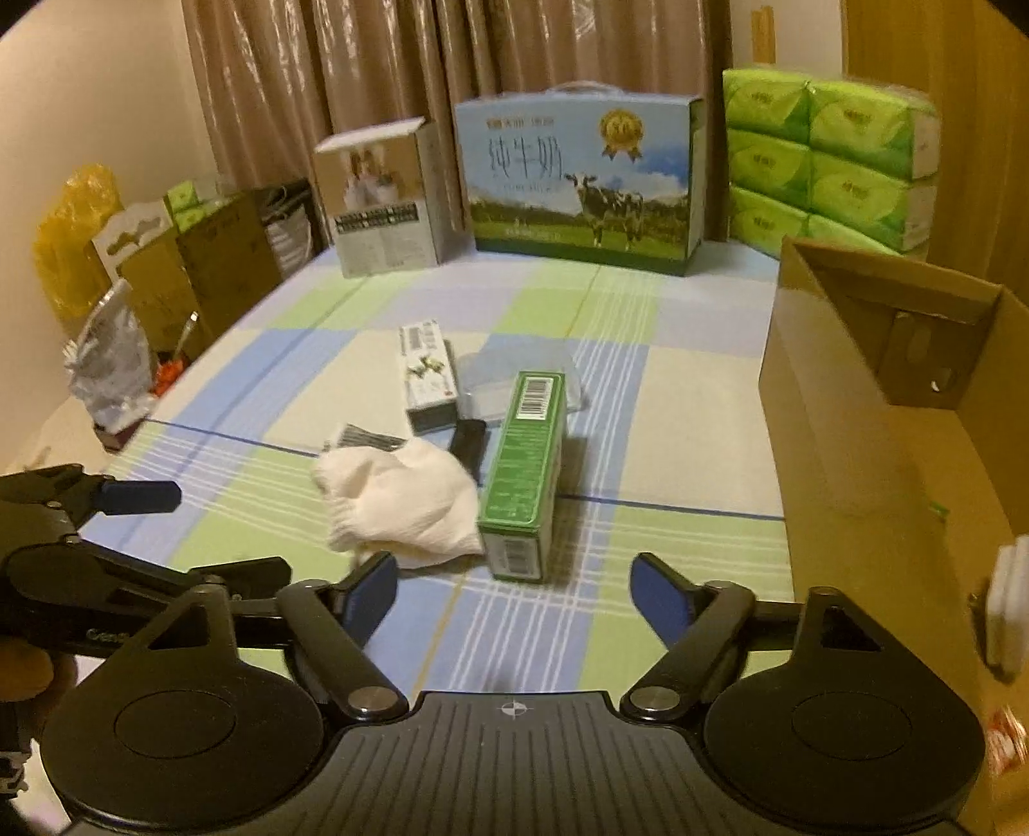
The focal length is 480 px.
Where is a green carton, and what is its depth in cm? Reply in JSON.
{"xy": [525, 463], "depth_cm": 24.4}
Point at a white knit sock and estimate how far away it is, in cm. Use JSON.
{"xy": [399, 494], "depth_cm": 25.4}
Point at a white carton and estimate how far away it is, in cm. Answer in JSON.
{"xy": [428, 373], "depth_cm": 36.1}
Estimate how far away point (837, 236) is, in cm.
41.4
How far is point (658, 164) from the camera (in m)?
0.416
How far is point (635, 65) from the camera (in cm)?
99.6
